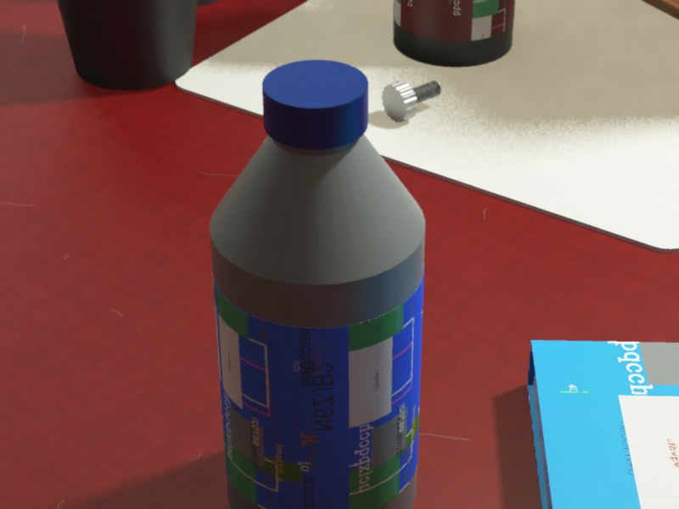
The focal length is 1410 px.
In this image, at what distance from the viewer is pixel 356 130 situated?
0.396 metres

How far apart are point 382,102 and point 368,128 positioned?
1.7 centimetres

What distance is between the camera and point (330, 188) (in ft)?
1.304

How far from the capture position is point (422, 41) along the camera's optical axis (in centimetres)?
74.3

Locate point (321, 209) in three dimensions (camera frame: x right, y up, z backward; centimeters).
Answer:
(-0.5, 1.3, -39.7)

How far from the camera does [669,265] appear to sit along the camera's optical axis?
0.594 metres

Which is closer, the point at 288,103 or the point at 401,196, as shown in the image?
the point at 288,103

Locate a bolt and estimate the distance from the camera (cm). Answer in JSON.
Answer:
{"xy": [406, 98], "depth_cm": 68.4}

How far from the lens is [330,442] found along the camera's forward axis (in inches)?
16.96

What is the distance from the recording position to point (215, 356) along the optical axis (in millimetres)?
544

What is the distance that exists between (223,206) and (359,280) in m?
0.049

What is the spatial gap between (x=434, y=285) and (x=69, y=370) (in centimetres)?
15.2

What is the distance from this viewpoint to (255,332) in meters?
0.414

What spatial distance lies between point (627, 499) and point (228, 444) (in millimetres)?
128

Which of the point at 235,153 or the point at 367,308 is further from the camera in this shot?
the point at 235,153

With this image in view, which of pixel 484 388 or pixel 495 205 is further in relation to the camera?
pixel 495 205

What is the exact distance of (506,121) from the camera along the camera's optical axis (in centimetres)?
69.5

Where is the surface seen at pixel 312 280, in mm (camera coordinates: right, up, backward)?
(-8, -7, -398)
